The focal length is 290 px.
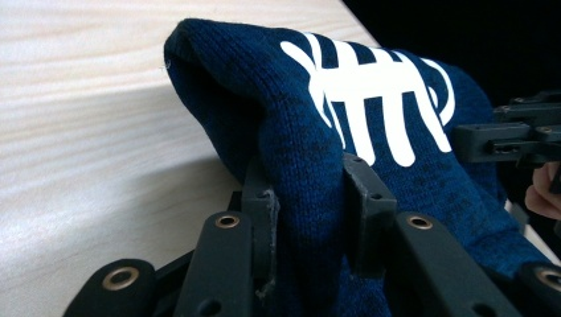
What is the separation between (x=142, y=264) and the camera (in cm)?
6.0

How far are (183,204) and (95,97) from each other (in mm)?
70

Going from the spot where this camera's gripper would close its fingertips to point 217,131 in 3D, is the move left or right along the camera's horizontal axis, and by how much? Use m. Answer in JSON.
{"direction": "left", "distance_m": 0.032}

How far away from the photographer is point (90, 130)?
0.437ft

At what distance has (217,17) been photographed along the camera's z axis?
224 mm

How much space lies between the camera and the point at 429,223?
0.069m

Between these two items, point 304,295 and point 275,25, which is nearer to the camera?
point 304,295

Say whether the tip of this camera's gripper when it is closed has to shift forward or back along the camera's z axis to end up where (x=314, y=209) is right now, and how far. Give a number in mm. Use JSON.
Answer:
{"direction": "back", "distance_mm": 33}

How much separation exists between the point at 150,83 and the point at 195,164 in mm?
55

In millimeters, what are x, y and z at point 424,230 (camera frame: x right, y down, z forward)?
(33, 17, 67)

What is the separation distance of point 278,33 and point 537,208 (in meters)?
0.259

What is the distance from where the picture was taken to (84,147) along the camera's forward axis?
0.128 m

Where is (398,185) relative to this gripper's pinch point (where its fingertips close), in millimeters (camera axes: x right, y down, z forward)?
(45, 5, 19)

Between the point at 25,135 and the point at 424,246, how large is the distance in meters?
0.152

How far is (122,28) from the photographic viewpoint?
17.2 centimetres

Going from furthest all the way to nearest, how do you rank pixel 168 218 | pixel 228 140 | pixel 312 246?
1. pixel 168 218
2. pixel 228 140
3. pixel 312 246

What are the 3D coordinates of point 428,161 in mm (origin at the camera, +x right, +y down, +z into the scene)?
(78, 2, 151)

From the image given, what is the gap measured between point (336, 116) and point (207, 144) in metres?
0.078

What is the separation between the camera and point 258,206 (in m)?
0.075

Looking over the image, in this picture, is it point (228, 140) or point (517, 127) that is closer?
point (228, 140)

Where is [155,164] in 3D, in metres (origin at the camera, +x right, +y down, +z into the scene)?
(-0.061, 0.003, 0.141)

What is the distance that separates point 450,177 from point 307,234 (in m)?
0.119

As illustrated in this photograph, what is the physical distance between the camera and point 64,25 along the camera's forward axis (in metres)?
0.154

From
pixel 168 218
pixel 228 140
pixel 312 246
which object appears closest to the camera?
pixel 312 246

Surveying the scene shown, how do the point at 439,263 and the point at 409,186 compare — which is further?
the point at 409,186

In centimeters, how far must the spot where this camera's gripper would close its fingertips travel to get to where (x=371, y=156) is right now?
3.3

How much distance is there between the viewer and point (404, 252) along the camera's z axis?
0.062m
